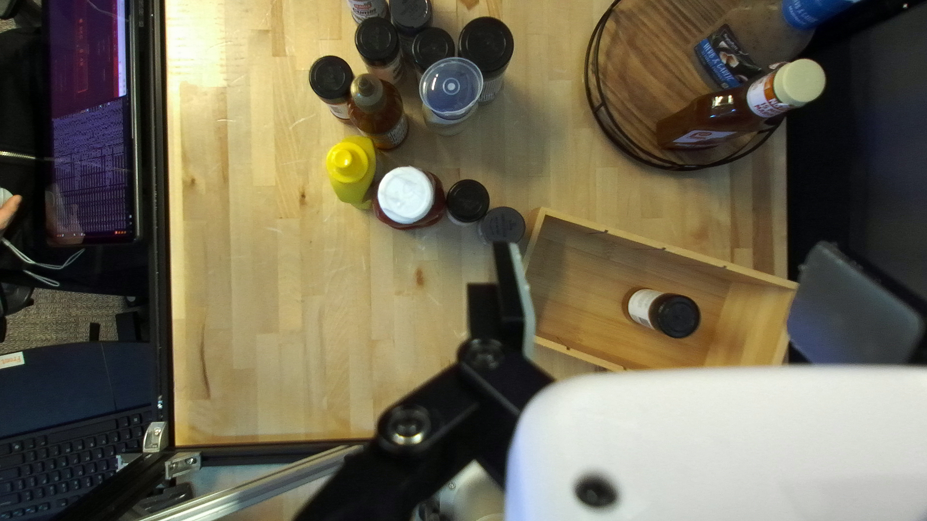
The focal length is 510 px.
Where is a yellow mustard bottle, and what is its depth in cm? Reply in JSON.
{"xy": [352, 154], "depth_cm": 48.0}
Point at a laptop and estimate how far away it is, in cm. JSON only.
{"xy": [78, 409], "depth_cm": 81.5}
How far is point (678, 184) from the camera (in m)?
0.63
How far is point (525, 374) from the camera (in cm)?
10.7
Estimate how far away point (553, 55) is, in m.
0.63
